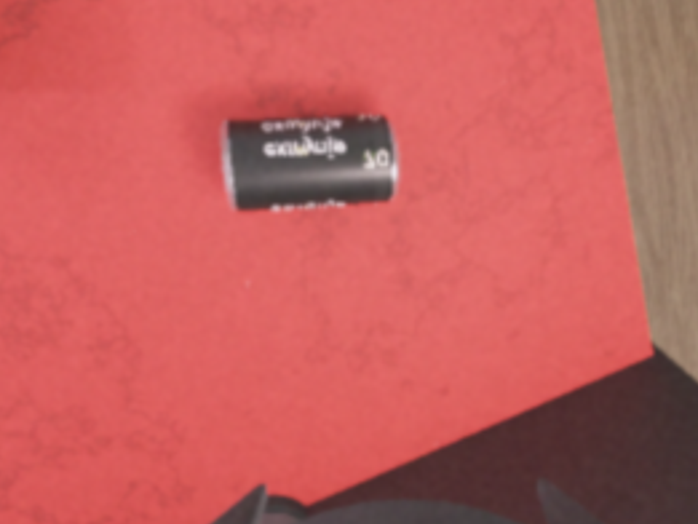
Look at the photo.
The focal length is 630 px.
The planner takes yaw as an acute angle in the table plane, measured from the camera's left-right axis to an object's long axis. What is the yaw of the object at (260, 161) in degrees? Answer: 2 degrees
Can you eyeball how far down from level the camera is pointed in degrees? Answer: 66 degrees
